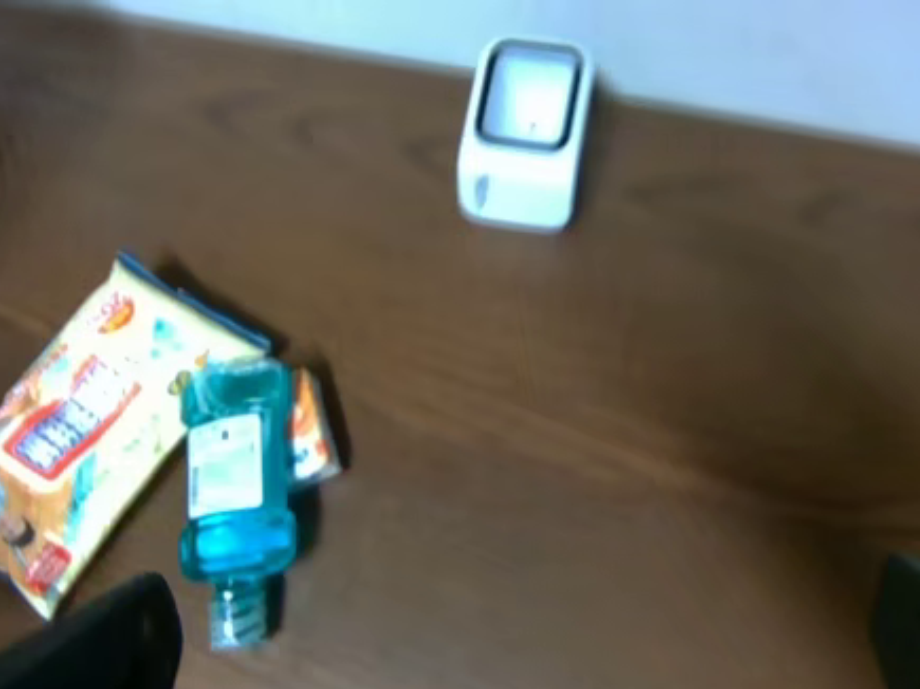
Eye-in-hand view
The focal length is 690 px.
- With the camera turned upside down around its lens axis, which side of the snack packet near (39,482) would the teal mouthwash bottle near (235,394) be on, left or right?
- left
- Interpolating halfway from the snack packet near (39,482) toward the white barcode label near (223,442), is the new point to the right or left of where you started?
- right
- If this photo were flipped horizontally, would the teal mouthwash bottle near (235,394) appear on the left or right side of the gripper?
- right
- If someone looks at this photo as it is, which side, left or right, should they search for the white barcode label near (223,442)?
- left
